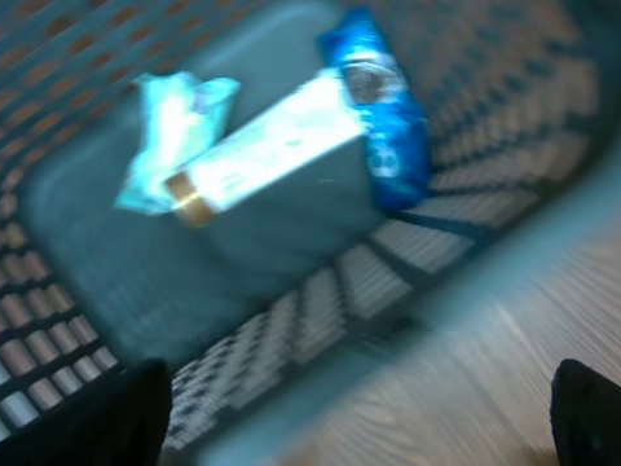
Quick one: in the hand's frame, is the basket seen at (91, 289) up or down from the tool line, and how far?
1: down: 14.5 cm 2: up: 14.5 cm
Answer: 1
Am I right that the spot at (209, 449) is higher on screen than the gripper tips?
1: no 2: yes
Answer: 1
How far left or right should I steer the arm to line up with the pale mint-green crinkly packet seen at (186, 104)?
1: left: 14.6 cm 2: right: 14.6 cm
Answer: 1
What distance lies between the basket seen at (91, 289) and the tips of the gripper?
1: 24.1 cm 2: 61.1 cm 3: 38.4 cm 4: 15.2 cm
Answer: 3
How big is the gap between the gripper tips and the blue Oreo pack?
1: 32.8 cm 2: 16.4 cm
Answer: 1
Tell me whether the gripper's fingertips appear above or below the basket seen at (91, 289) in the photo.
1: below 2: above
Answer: 1
